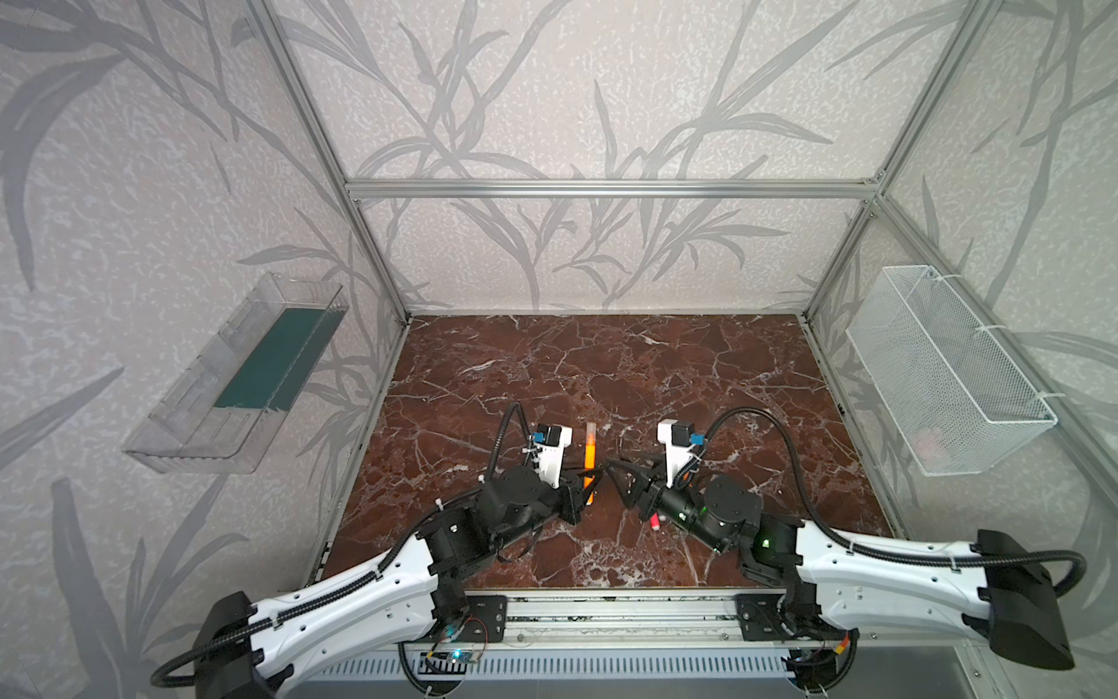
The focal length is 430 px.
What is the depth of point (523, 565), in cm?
81.4
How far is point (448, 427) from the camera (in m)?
1.003
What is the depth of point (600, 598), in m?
0.785
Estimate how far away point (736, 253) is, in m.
1.138
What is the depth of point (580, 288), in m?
1.218
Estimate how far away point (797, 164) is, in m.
0.954
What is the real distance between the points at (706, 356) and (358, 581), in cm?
91.2
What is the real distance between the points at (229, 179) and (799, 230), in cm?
117.7
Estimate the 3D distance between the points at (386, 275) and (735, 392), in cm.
95.2
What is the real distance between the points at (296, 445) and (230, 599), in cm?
45.7
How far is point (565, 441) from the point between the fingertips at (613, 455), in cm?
8.6
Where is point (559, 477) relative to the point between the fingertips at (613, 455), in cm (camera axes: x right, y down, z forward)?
-8.3, 2.1, -4.8
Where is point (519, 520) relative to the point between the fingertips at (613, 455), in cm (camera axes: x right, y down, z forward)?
-13.0, 5.6, -12.3
